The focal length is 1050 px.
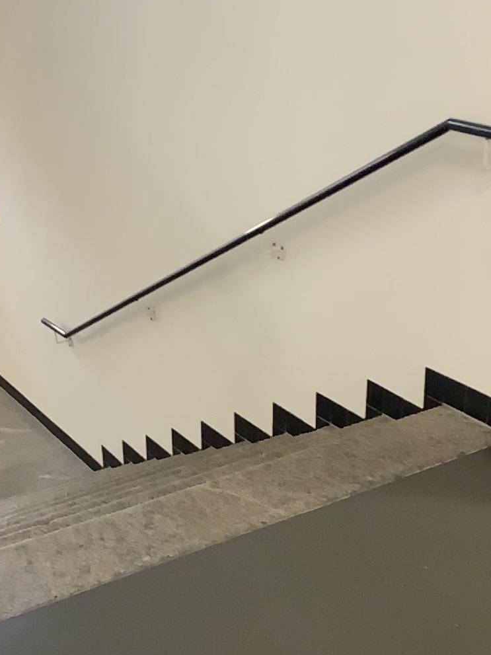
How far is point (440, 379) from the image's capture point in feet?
11.2

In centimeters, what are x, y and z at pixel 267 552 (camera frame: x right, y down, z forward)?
(6, 57, 263)

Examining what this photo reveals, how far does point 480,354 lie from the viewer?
3.23 m

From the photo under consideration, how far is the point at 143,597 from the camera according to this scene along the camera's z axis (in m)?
2.45

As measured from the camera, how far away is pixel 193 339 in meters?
4.75

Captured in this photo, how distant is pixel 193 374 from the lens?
483cm

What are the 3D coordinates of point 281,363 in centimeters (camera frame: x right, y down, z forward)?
(15, 15, 419)

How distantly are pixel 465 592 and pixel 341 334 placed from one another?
1507 millimetres

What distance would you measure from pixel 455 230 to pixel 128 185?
7.03 ft

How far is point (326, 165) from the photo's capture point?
366 cm

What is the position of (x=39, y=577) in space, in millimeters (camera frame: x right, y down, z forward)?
(-502, 607, 2510)

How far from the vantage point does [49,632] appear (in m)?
2.33

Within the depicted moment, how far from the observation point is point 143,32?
459 centimetres

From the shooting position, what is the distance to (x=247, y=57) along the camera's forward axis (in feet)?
12.9
